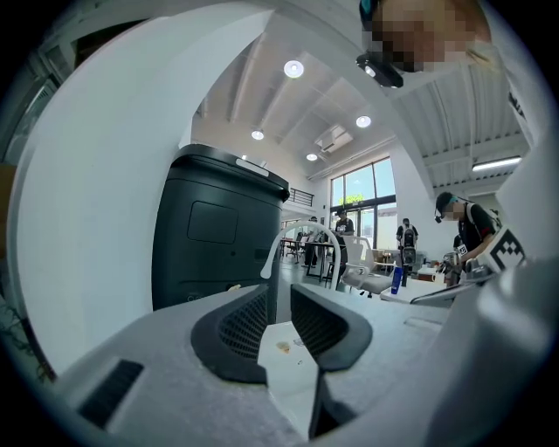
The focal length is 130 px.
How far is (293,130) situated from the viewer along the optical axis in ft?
16.38

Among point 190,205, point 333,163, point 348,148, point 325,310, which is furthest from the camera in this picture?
point 333,163

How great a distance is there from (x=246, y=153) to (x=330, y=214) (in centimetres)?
488.2

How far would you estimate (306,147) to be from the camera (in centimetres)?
585.1

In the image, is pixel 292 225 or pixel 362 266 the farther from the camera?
pixel 362 266

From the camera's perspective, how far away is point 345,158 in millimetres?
5074

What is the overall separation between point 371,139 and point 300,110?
298.3 cm

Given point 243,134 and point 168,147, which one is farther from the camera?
point 243,134

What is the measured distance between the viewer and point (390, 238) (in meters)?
3.84

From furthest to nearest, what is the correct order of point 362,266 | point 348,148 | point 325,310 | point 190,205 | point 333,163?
point 333,163 > point 348,148 > point 362,266 > point 190,205 > point 325,310

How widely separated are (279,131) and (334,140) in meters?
2.41

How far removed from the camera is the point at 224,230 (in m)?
0.42

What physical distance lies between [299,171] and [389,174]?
4209 millimetres

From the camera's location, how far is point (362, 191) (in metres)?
5.08

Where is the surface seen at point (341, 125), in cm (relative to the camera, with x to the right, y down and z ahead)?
(247.1, -378.2, 423.6)

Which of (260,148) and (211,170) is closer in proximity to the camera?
(211,170)

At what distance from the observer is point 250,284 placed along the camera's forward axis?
0.47 metres

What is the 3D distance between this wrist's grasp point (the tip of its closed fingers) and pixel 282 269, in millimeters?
3336

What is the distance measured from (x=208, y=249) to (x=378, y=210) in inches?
226.88

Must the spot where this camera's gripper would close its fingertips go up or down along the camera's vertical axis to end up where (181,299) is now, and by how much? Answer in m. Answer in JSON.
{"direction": "down", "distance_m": 0.196}

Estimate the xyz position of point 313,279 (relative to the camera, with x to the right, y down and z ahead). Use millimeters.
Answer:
(674, 1209, 2462)

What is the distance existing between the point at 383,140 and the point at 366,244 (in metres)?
4.68

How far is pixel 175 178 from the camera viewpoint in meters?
0.34

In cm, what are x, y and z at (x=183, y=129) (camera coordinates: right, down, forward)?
(-28.0, -26.6, 28.5)

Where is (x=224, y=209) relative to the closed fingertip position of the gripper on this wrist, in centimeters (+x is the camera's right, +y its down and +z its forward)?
(-19.5, -8.8, 30.9)

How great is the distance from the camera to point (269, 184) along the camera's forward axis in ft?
1.69

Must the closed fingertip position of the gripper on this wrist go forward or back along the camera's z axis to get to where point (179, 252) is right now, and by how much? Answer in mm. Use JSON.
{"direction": "forward", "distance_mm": 219}
